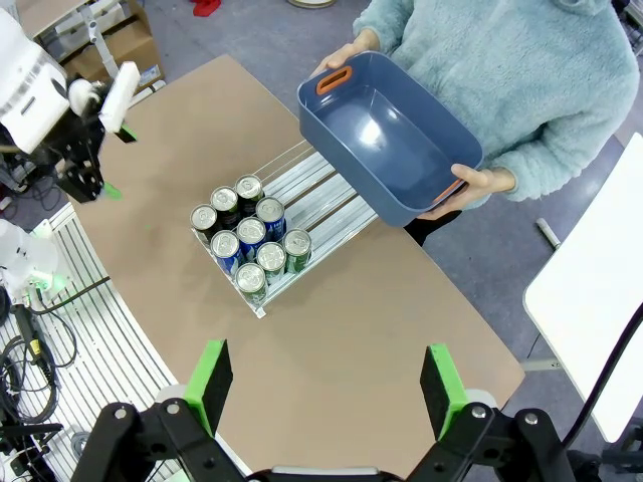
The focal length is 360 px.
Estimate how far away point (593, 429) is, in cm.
155.2
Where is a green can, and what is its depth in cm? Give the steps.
Pixel: (297, 243)
Edge pixels: (285, 251), (310, 251)
Span in pixels = 310 - 285 = 25 px
Real span ≈ 4.4 cm
Depth = focal length × real span / span in pixels = 360 × 4.4 / 25 = 63.4 cm
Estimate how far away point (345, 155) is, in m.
0.54
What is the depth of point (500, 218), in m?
1.88
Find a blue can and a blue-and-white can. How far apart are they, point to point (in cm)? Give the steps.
Blue can: at (224, 245), depth ≈ 61.9 cm
Blue-and-white can: at (251, 230), depth ≈ 63.1 cm
Gap across the image ≈ 5.3 cm
Depth gap = 63.1 - 61.9 = 1.2 cm
Distance = √(gap across the image² + depth gap²) = √(5.3² + 1.2²) = 5.4 cm
